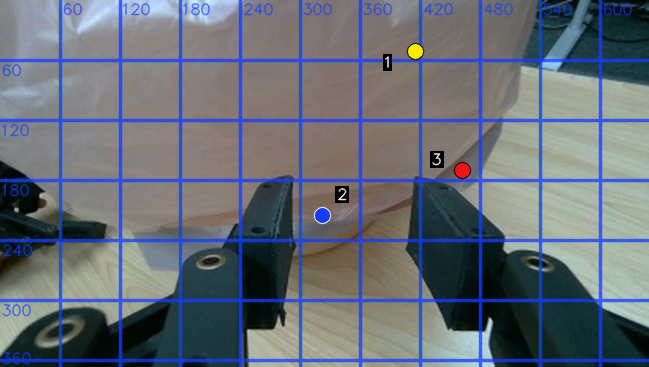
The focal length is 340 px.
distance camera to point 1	109 mm
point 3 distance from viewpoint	189 mm
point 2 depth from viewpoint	167 mm
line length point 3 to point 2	84 mm
